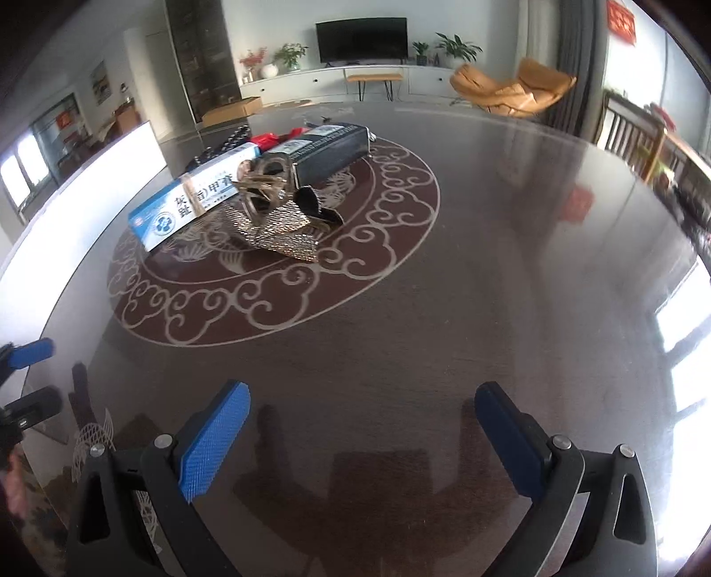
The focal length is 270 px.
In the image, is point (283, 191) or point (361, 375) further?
point (283, 191)

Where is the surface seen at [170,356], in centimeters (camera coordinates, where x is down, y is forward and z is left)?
(3.2, 13.2, 11.2)

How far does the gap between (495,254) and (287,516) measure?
18.3 cm

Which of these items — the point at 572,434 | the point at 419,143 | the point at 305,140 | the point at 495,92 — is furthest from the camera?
the point at 495,92

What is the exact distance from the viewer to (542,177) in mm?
224

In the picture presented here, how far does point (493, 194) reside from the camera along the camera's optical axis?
201 mm

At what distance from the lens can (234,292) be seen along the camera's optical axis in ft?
0.51

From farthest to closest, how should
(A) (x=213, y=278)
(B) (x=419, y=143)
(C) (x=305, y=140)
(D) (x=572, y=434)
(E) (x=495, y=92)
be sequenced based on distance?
(E) (x=495, y=92) > (B) (x=419, y=143) > (C) (x=305, y=140) > (A) (x=213, y=278) > (D) (x=572, y=434)

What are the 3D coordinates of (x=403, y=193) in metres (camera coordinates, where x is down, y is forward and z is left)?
(-0.088, 0.204, -0.035)

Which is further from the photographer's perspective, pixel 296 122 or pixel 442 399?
pixel 296 122

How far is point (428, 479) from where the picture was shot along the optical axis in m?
0.09

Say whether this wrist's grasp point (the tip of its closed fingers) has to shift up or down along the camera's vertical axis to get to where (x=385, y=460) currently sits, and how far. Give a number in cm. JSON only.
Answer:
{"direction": "down", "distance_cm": 2.8}

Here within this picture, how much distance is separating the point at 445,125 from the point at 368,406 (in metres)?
0.37

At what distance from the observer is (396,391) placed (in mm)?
115

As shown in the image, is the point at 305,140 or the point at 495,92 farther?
the point at 495,92

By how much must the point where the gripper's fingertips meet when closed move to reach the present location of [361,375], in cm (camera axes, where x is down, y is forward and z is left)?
(-0.4, -0.8, 0.0)

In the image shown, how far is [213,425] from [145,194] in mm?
398

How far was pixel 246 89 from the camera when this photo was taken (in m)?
2.12

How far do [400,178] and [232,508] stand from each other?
0.843 feet

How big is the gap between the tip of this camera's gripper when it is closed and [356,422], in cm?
2.5

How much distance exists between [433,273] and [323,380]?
0.09 meters

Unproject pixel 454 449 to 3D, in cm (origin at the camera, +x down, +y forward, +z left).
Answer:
(6.1, 9.8, -4.0)

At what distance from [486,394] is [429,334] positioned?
0.145 feet

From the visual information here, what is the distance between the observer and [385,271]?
15.6cm

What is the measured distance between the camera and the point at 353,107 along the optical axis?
0.39 m

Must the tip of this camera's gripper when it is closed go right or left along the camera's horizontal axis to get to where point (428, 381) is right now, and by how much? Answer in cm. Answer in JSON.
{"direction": "right", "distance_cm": 3.0}

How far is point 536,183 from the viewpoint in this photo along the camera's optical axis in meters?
0.21
